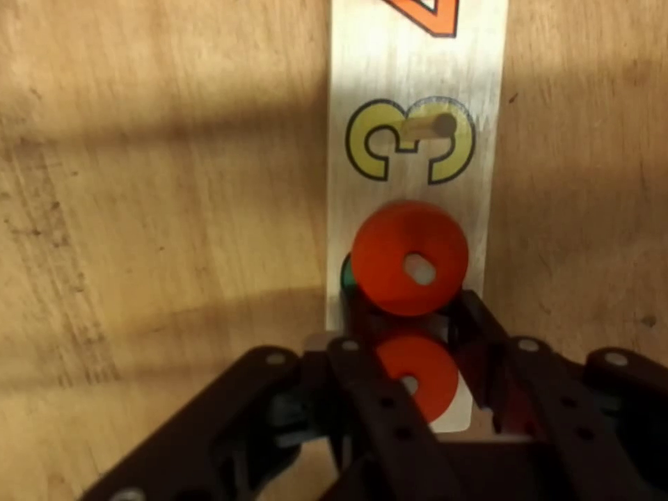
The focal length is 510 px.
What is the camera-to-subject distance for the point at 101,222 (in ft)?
0.556

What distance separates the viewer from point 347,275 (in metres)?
0.175

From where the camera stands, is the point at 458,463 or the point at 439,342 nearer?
the point at 458,463

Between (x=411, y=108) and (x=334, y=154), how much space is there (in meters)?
0.029

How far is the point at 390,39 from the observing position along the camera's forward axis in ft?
0.536

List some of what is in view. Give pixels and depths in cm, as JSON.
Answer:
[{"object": "pegboard", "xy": [412, 69], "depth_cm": 16.6}]

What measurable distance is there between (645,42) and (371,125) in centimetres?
9.6

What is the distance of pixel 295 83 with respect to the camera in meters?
0.166

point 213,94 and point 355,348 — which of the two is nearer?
point 355,348

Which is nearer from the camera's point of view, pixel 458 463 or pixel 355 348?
pixel 458 463

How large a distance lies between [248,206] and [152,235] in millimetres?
34

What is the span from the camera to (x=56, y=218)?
6.60 inches

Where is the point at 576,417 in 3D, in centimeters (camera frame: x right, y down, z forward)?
(4.4, 3.0, 9.4)

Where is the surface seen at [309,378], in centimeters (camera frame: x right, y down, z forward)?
(-0.6, 3.0, 12.0)

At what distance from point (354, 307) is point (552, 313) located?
0.087m

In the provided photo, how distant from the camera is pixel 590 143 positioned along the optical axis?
180 millimetres

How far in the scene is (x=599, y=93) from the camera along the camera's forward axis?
176 mm

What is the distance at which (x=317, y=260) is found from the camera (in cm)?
18.0
